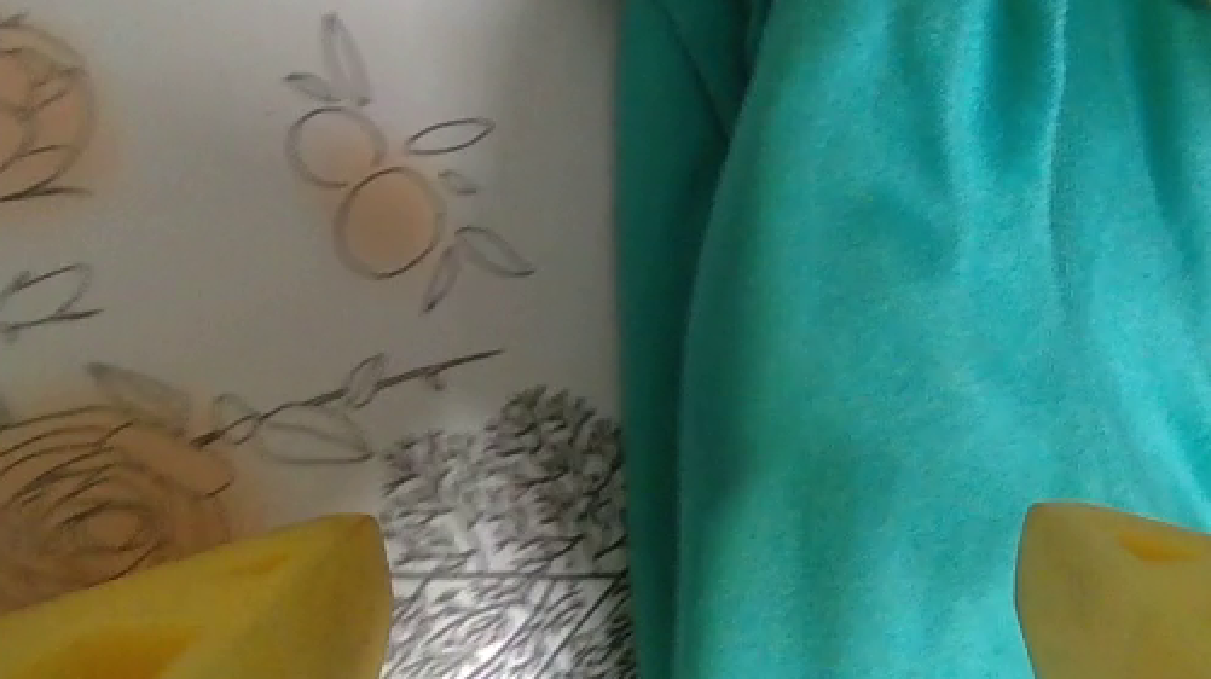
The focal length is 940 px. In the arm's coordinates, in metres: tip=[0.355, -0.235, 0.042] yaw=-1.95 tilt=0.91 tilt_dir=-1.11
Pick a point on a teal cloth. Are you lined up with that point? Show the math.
Teal cloth: at (987, 238)
Spot straight below the gripper: (560, 519)
Gap right in the picture: about 0.036 m
Gap up in the picture: about 0.032 m
Picture right, in the arm's axes = (cos(yaw), sin(yaw)) = (cos(-1.95), sin(-1.95)) = (-0.370, -0.929)
Picture up, in the arm's axes = (-sin(yaw), cos(yaw)) = (0.929, -0.370)
Move = gap right * picture right + gap up * picture up = 0.036 * (-0.370, -0.929) + 0.032 * (0.929, -0.370) = (0.016, -0.045) m
New position = tip + move = (0.355, -0.235) + (0.016, -0.045) = (0.371, -0.280) m
Distance to move = sqrt(0.016^2 + (-0.045)^2) = 0.048 m
Lined up (within 0.02 m)? 0.048 >= 0.02, so no
